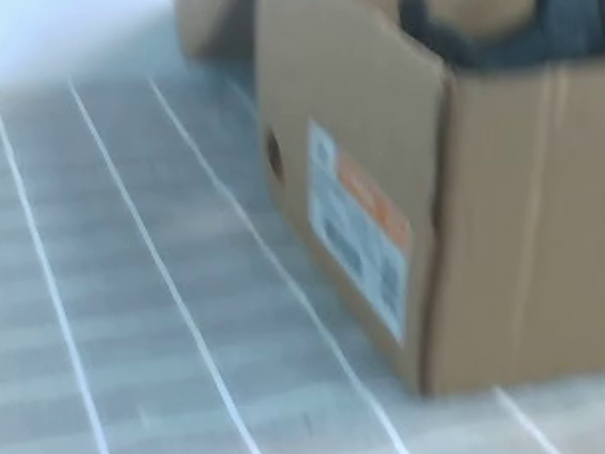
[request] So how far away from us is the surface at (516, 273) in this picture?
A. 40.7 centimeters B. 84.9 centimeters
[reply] A
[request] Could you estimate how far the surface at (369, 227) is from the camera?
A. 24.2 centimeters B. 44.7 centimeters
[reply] B
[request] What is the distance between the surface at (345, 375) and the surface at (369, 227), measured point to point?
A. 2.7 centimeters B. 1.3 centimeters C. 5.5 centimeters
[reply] C
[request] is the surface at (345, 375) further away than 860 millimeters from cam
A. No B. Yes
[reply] A
